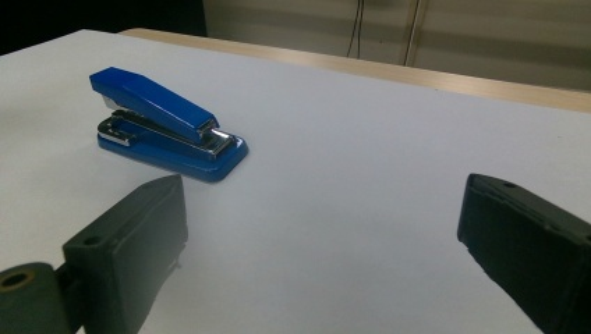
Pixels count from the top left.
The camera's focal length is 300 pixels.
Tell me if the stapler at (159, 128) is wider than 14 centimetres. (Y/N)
N.
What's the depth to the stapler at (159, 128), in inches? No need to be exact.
9 inches.
